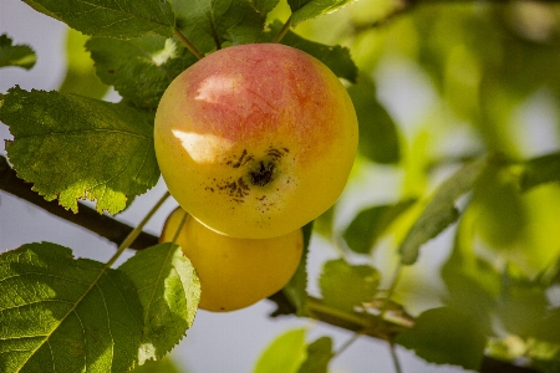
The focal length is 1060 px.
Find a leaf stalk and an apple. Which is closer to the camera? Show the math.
Leaf stalk: at (137, 230), depth ~ 36.3 cm
Apple: at (256, 138), depth ~ 30.2 cm
Depths: 30.2 < 36.3
Answer: apple
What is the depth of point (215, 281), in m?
0.359
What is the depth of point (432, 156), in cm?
50.8
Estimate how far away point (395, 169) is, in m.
0.493
